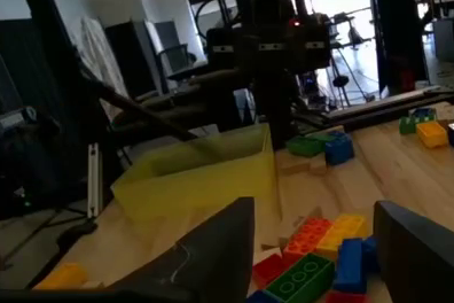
the green brick at column 300, row 285 width estimate: 36mm.
distance from camera to the yellow block at column 350, row 225: 404mm.
the green brick at column 300, row 285 length: 60mm.
